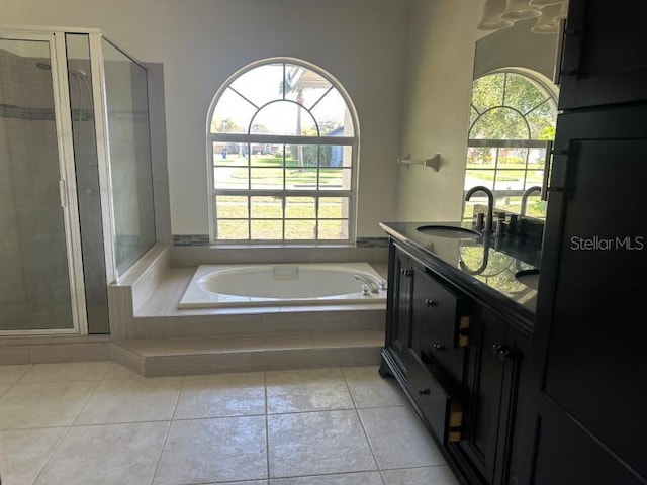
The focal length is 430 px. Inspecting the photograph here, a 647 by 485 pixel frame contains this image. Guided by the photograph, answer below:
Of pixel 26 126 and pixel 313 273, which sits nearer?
pixel 26 126

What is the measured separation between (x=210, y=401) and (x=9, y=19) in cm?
307

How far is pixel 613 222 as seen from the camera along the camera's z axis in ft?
2.82

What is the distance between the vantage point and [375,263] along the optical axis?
12.8 ft

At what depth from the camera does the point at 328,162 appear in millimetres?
3828

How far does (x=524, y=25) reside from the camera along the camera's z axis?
2061 millimetres

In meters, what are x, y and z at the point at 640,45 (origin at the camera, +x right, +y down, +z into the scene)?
(0.58, -0.36, 0.79)

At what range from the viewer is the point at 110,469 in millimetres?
1753

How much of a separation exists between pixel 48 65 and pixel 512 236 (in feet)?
8.80

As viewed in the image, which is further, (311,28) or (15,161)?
(311,28)

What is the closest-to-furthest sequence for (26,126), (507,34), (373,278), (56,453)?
(56,453) < (507,34) < (26,126) < (373,278)

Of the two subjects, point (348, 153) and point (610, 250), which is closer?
point (610, 250)

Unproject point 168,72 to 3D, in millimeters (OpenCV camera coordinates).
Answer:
(-1213, -1332, 3389)

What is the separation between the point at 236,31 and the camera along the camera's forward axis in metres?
3.39

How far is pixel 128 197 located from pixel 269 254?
1210 millimetres

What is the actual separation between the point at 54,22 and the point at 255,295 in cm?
250

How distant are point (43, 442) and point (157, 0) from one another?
3014 mm

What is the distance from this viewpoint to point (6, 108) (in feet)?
8.69

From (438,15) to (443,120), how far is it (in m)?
0.74

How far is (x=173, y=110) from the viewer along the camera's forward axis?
3.46m

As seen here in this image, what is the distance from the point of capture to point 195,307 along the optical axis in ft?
9.06

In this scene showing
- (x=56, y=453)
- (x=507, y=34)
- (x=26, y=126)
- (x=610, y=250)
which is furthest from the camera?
(x=26, y=126)

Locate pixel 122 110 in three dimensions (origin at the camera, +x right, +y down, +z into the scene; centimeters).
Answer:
(-137, -90, 297)
